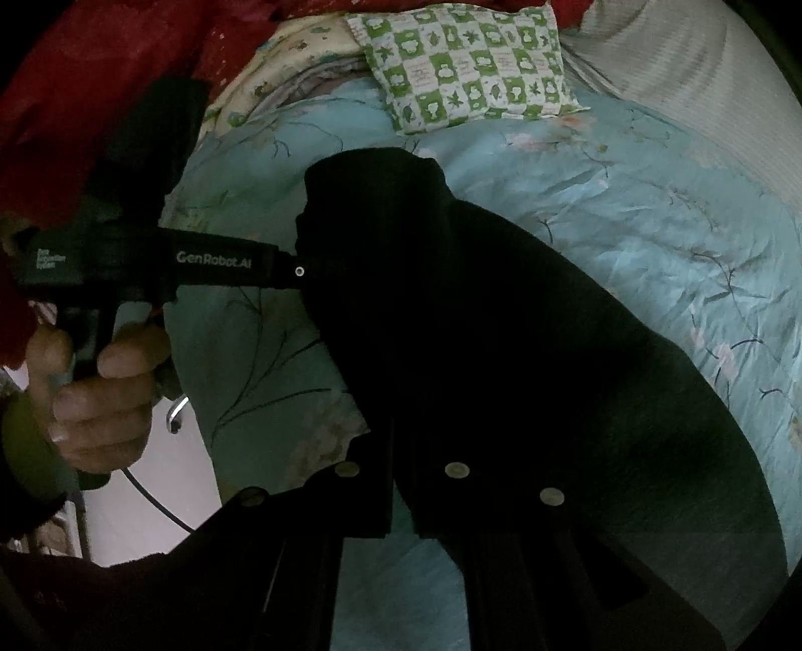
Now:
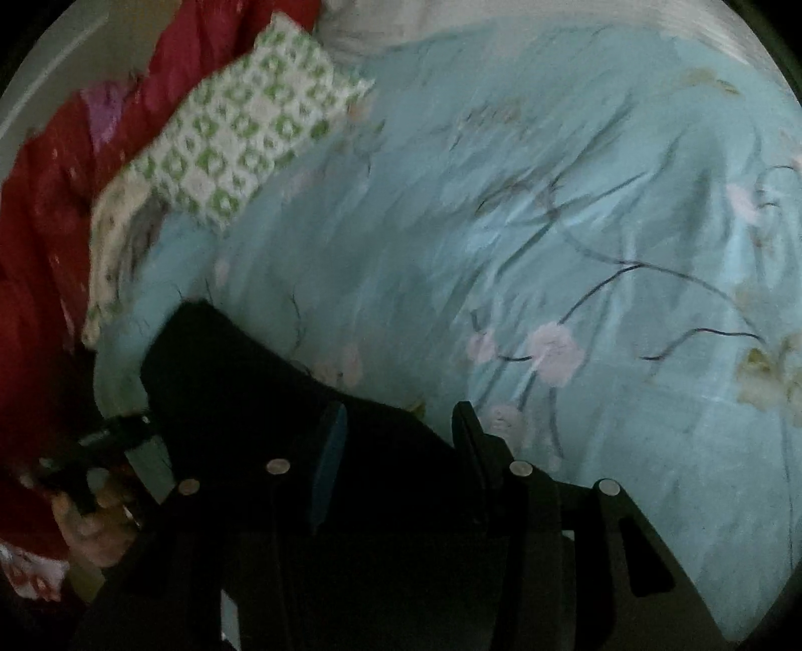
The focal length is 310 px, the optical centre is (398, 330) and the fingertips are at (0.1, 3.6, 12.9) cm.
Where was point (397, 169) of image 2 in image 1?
[631, 191]
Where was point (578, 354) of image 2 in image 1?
[736, 369]
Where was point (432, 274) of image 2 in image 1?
[669, 276]
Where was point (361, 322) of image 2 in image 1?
[619, 277]
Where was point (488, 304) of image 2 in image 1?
[700, 315]
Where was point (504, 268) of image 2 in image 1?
[707, 300]
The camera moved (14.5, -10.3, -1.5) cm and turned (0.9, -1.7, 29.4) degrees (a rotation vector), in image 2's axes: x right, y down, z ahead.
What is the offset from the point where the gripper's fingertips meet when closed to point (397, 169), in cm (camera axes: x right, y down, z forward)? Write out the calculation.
Match in image 1: (631, 191)
Lens distortion: too large to triangulate
Depth: about 23.9 cm
Right of the camera: about -0.1 cm
Down from the camera: about -13.8 cm
Offset = (right, down, depth) - fingertips = (-0.1, -13.8, 23.9) - (0.1, 3.6, 12.9) = (-0.2, -17.4, 11.0) cm
Between the fingers? no
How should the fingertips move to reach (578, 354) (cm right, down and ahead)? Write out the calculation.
Match in image 1: (736, 369)
Lens distortion: too large to triangulate
Depth: about 12.1 cm
Right of the camera: about 8.0 cm
Down from the camera: about 1.1 cm
Offset = (right, down, depth) - fingertips = (8.0, 1.1, 12.1) - (0.1, 3.6, 12.9) = (7.9, -2.5, -0.8) cm
Between the fingers? no
